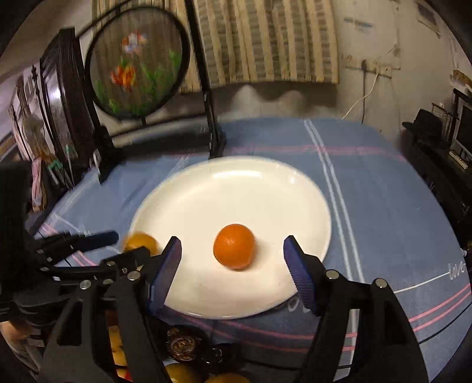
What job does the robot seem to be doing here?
Apparently moving fruit to or from a white dish
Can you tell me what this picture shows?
A black gripper is held over a blue patterned surface with a white dish holding a round orange fruit, with more fruit along the bottom edge and a round framed panel and patterned fabric in the background.
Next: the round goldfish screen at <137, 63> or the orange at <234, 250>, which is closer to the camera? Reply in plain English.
Between the orange at <234, 250> and the round goldfish screen at <137, 63>, the nearer to the camera turns out to be the orange.
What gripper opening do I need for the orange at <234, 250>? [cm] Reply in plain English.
To fit around the orange at <234, 250>, the fingers should spread 4.6 centimeters.
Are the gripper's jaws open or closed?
The gripper's jaws are open.
